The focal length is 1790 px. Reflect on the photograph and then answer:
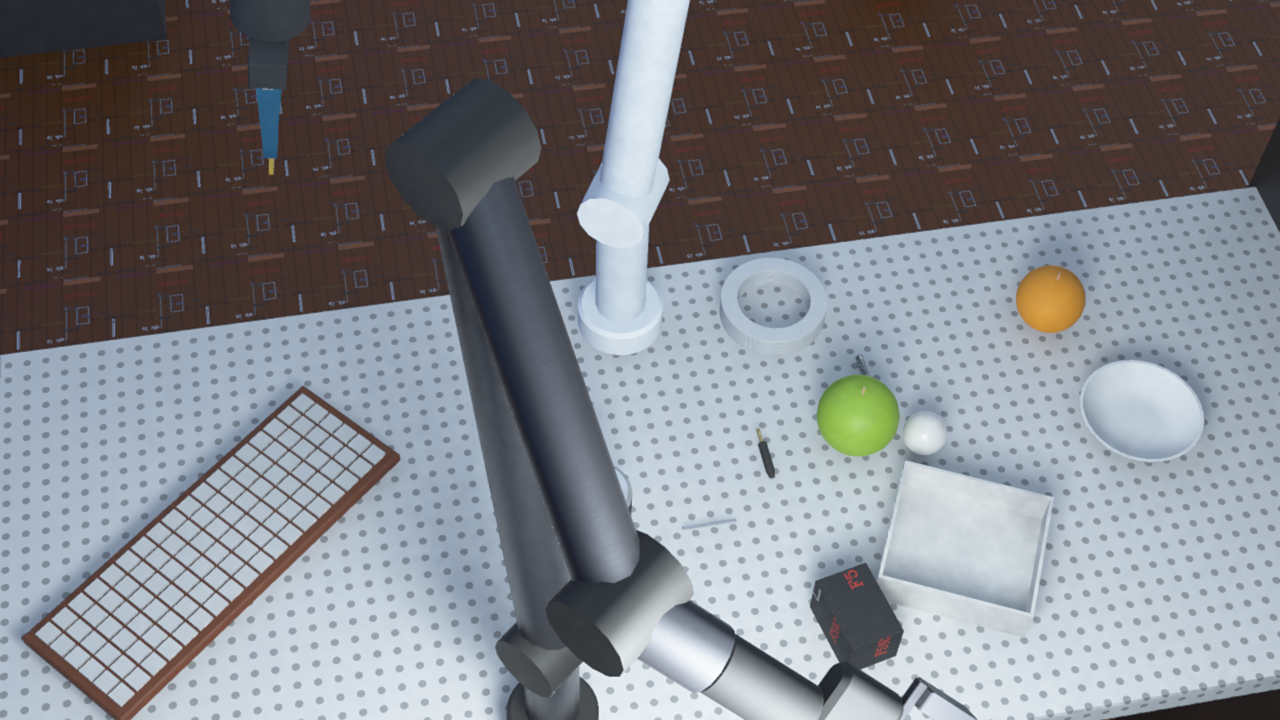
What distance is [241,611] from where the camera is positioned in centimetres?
163.3

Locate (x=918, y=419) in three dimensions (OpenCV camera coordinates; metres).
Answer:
(0.270, 0.058, 1.735)

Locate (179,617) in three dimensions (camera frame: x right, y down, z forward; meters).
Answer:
(-0.416, 0.233, 1.614)

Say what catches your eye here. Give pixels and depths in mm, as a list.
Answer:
- bowl [1141, 411]: 1793 mm
- tray [965, 548]: 1695 mm

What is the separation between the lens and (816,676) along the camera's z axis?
1615mm

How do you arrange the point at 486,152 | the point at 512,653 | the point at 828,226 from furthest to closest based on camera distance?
the point at 828,226 → the point at 512,653 → the point at 486,152

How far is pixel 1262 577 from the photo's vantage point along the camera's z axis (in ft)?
5.54

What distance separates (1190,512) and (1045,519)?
157mm

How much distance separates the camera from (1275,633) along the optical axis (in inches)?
65.12

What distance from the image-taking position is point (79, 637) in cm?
160.0

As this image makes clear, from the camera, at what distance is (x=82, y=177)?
10.452ft

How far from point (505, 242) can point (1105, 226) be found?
1.09 meters

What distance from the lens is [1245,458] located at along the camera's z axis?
1.77 metres

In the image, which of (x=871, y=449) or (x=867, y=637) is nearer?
(x=867, y=637)

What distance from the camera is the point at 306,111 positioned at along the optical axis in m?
3.29

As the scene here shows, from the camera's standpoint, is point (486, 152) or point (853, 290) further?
point (853, 290)

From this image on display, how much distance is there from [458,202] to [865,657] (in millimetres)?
760

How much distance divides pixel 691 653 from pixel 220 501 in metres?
0.75
